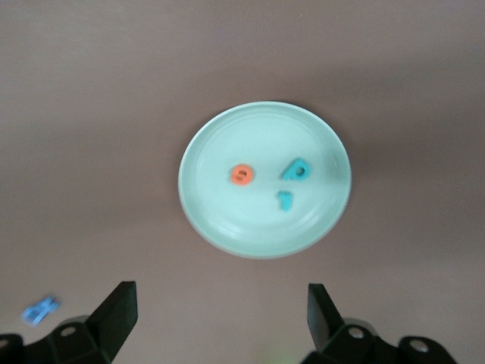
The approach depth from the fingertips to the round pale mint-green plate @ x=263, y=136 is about 18.4 centimetres.
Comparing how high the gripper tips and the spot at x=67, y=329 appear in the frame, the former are higher.
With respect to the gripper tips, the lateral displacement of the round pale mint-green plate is 3.4 centimetres right.
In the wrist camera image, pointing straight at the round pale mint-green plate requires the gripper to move up.
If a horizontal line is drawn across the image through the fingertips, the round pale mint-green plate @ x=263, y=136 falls above it.
